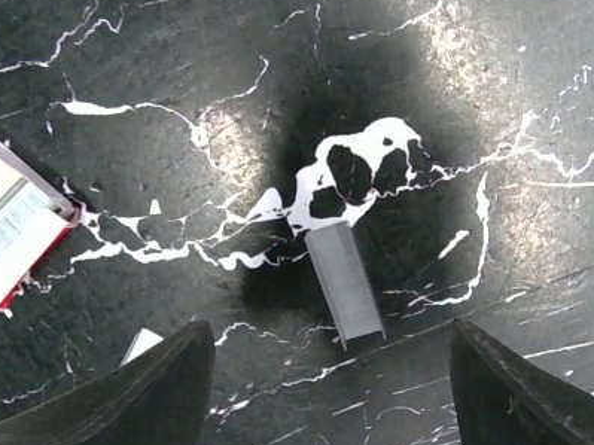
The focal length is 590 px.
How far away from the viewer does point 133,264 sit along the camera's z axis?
0.180m

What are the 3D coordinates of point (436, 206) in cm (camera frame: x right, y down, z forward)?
(4.0, -0.5, 16.3)

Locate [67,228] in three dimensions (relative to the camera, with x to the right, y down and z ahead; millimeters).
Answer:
(-64, 2, 168)

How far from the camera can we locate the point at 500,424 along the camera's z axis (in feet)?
0.323

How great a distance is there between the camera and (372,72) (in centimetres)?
15.7

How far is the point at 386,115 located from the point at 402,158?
13mm

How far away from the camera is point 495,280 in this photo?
166mm

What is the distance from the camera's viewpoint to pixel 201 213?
17.3cm

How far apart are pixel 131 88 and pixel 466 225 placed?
10.1cm

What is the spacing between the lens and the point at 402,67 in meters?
0.155

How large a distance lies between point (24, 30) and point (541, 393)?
158 millimetres

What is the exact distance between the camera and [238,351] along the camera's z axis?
0.182 meters

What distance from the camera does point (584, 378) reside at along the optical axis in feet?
0.556

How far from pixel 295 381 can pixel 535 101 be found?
0.108 m

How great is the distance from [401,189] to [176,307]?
77 mm

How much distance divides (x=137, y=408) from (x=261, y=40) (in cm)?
10.3

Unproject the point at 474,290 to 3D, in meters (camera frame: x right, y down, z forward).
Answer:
(0.052, 0.020, 0.168)

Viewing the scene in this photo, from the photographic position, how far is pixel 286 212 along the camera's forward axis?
0.555ft

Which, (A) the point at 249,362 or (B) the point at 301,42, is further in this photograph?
(A) the point at 249,362
